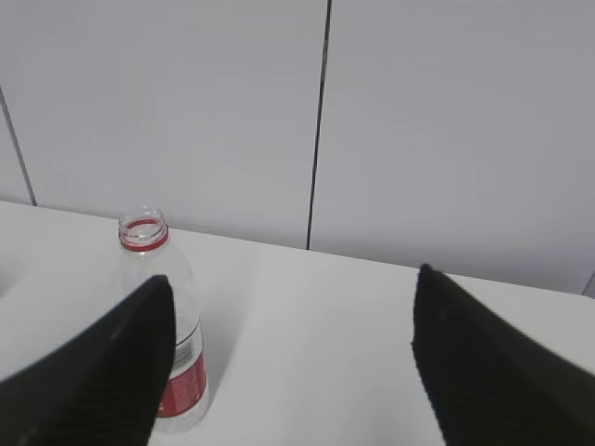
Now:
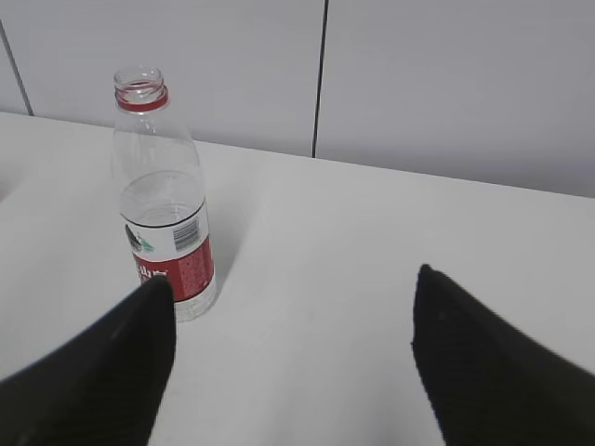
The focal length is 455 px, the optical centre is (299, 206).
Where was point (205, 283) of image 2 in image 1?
[198, 397]
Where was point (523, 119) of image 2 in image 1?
[507, 217]
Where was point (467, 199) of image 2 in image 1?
hidden
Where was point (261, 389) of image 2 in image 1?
out of view
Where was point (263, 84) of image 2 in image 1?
[259, 180]
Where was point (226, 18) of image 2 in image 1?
[225, 124]
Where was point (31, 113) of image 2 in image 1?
[34, 203]
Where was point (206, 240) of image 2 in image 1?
[200, 356]
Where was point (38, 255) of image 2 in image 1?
[34, 359]
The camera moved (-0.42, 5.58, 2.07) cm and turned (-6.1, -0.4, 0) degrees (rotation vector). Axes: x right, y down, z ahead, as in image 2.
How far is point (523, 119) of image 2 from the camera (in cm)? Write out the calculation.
Same point in image 1: (507, 217)
Lens distortion: small
Corrected for the turn = (507, 217) rotated by (6.1, 0.4, 0) degrees = (512, 168)
Disparity in y = 168 - 119 = 49 px
Pixels from centre = 168 - 206 = -38 px
Depth = (focal length * move down - pixels from centre * move ahead) / disparity = (455 * 5.58 - (-38) * 2.07) / 49 = (2538.9 - (-78.66)) / 49 = 2617.56 / 49 = 53.4 cm
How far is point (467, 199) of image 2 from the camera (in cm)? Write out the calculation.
Same point in image 1: hidden, so can't triangulate
Depth by eye ≈ 56.5 cm
